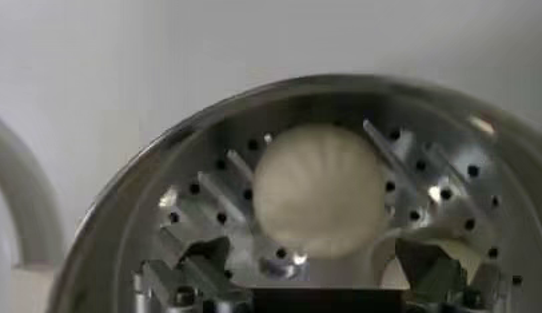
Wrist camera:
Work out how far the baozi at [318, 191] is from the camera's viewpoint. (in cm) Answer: It's 22.3 cm away.
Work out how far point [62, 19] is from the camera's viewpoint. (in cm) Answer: It's 40.7 cm away.
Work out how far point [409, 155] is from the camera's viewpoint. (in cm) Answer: It's 26.6 cm away.
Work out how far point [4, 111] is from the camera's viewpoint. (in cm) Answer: It's 42.4 cm away.
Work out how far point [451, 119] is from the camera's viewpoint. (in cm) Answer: It's 25.4 cm away.
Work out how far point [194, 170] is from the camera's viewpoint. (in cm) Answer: It's 27.1 cm away.
